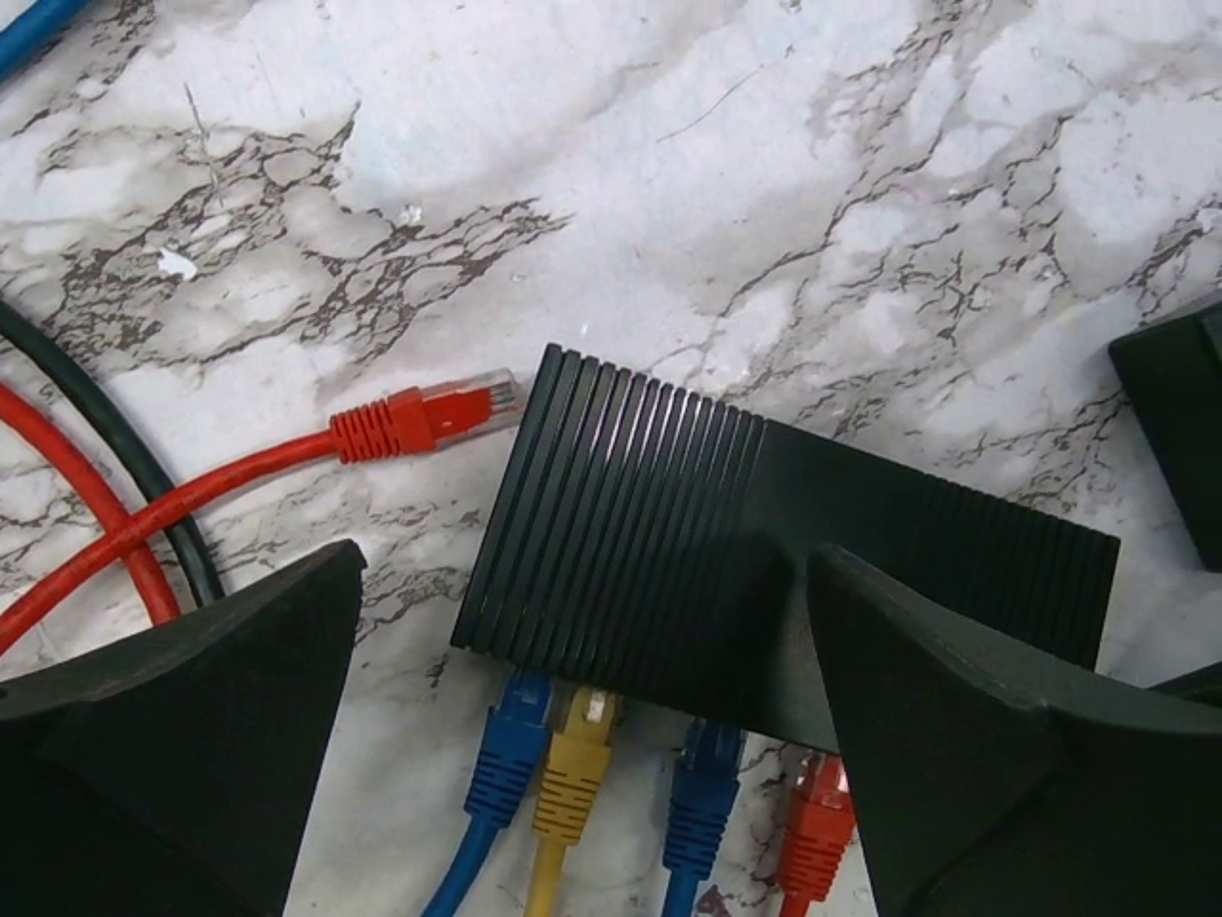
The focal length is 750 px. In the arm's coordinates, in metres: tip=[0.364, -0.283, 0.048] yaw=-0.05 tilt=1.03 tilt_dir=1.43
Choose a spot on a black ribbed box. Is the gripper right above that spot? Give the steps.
Black ribbed box: pixel (659, 514)
Going straight down, the gripper lands at: (581, 563)
Gap right in the picture ≈ 0.017 m
Gap up in the picture ≈ 0.010 m
Picture right, in the arm's axes = (cos(yaw), sin(yaw)) = (cos(-0.05), sin(-0.05)) = (0.999, -0.050)
Picture up, in the arm's axes = (-sin(yaw), cos(yaw)) = (0.050, 0.999)
Move = gap right × picture right + gap up × picture up = 0.017 × (0.999, -0.050) + 0.010 × (0.050, 0.999) = (0.017, 0.009) m
Goal = tip + move = (0.364, -0.283) + (0.017, 0.009) = (0.381, -0.274) m
Distance to move = √(0.017² + 0.009²) = 0.019 m
Lined up (within 0.02 m)? 0.019 < 0.02, so yes
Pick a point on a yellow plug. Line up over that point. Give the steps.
Yellow plug: pixel (579, 753)
Going straight down, the gripper lands at: (581, 563)
Gap right in the picture ≈ 0.001 m
Gap up in the picture ≈ -0.040 m
Picture right, in the arm's axes = (cos(yaw), sin(yaw)) = (cos(-0.05), sin(-0.05)) = (0.999, -0.050)
Picture up, in the arm's axes = (-sin(yaw), cos(yaw)) = (0.050, 0.999)
Move = gap right × picture right + gap up × picture up = 0.001 × (0.999, -0.050) + (-0.040) × (0.050, 0.999) = (-0.001, -0.040) m
Goal = tip + move = (0.364, -0.283) + (-0.001, -0.040) = (0.363, -0.323) m
Distance to move = √((-0.001)² + (-0.040)²) = 0.040 m
Lined up before the move (within 0.02 m)? 0.040 ≥ 0.02, so no
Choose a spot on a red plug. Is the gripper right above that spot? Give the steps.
Red plug: pixel (821, 826)
Going straight down, the gripper lands at: (581, 563)
Gap right in the picture ≈ 0.058 m
Gap up in the picture ≈ -0.060 m
Picture right, in the arm's axes = (cos(yaw), sin(yaw)) = (cos(-0.05), sin(-0.05)) = (0.999, -0.050)
Picture up, in the arm's axes = (-sin(yaw), cos(yaw)) = (0.050, 0.999)
Move = gap right × picture right + gap up × picture up = 0.058 × (0.999, -0.050) + (-0.060) × (0.050, 0.999) = (0.055, -0.063) m
Goal = tip + move = (0.364, -0.283) + (0.055, -0.063) = (0.419, -0.346) m
Distance to move = √(0.055² + (-0.063)²) = 0.084 m
Lined up (within 0.02 m)? 0.084 ≥ 0.02, so no
